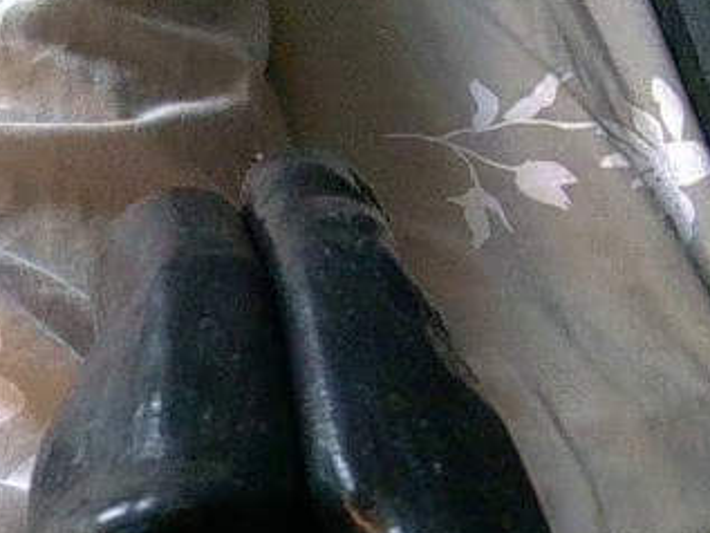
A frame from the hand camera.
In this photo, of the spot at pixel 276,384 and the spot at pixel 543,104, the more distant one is the spot at pixel 543,104.
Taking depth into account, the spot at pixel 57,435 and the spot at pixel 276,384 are 0.7 inches apart.
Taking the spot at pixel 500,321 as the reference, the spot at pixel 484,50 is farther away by 2.1 inches.
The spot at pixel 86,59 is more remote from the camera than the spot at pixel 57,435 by 7.4 inches.
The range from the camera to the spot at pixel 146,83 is 10.2 inches.
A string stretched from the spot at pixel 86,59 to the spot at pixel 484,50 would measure 7.3 inches.
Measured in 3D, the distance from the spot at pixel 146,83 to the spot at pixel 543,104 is 6.8 inches.
